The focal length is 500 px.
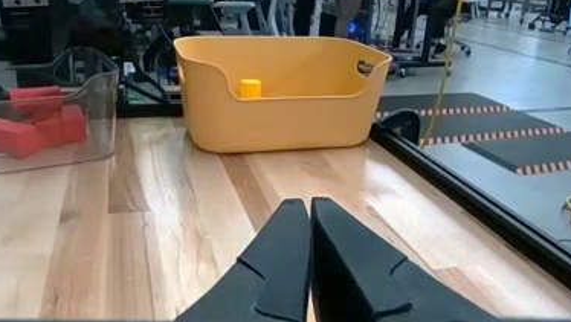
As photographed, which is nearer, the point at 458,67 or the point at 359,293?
the point at 359,293

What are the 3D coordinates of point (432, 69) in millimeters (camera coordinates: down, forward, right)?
(-993, 5425, 1581)

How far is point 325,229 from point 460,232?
17.28 inches

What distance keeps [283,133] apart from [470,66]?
538.5 cm

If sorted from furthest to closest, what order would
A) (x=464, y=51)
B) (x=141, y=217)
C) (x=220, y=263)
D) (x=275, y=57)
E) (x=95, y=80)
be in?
(x=464, y=51), (x=275, y=57), (x=95, y=80), (x=141, y=217), (x=220, y=263)

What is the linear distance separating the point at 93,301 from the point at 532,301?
333mm

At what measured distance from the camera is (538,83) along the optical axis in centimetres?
499.8

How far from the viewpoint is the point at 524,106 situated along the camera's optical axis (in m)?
4.291

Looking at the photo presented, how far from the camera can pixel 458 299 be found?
0.213 feet

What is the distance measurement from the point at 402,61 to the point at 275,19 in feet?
7.192

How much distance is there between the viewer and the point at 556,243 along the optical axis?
0.459m

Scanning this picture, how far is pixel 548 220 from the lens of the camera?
8.188 ft

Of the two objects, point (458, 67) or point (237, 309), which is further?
point (458, 67)

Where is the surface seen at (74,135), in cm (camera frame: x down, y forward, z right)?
(-2.9, 54.8, -24.0)

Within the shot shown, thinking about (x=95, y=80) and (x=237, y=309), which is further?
(x=95, y=80)

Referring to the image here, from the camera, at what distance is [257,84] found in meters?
0.730

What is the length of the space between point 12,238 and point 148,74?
0.474 m

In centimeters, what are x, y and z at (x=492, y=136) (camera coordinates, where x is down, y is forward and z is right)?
(-17.8, 361.7, 146.4)

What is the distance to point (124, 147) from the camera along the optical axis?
2.038ft

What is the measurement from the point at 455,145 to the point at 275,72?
287.6 centimetres

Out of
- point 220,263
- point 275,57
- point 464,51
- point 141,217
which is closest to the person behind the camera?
point 220,263

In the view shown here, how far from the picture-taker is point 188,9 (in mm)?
1129

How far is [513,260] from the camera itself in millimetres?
457
